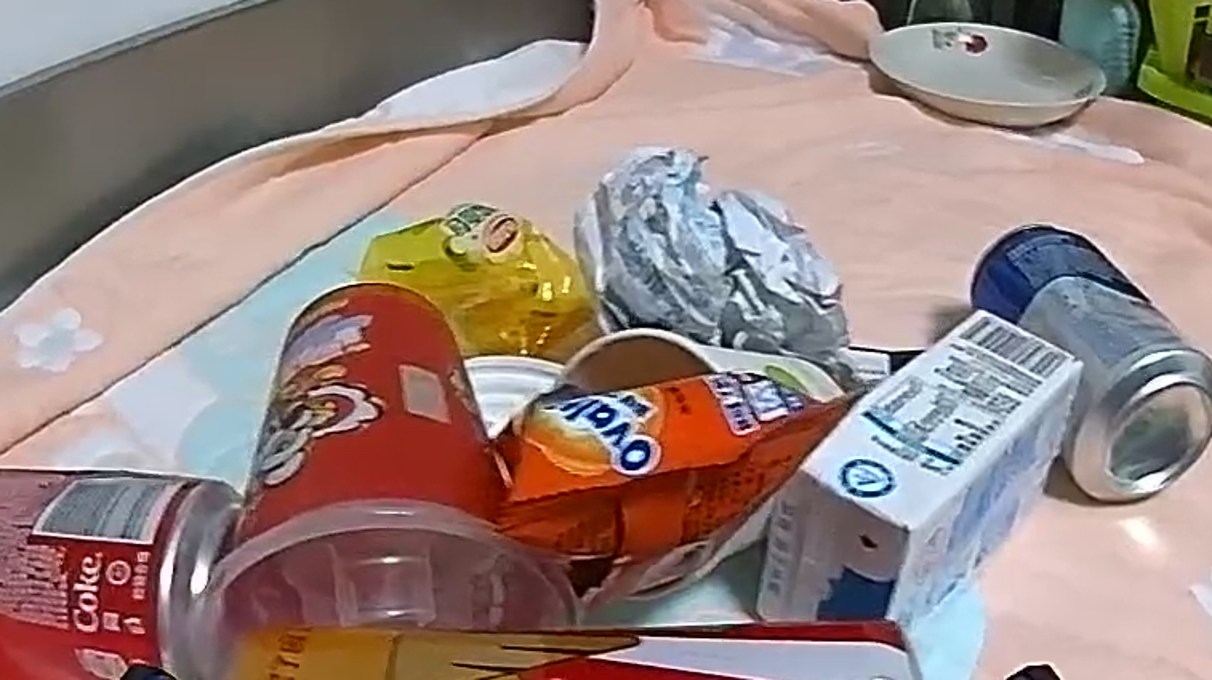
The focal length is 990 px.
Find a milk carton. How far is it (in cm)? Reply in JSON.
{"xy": [935, 468], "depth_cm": 24.6}
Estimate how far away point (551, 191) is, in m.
0.545
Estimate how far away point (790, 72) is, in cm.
71.2
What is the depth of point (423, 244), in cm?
36.3
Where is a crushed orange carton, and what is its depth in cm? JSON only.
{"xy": [663, 468], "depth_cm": 20.1}
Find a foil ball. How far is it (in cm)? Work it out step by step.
Pixel: (711, 260)
Edge pixels: (576, 226), (839, 282)
Span in pixels = √((839 − 576)² + (282 − 226)²) = 269 px
Physical span ≈ 9.2 cm
Distance from the camera = focal length × physical span ÷ span in pixels = 990 × 9.2 ÷ 269 = 33.9 cm
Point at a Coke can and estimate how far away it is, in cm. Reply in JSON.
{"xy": [39, 580], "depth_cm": 22.0}
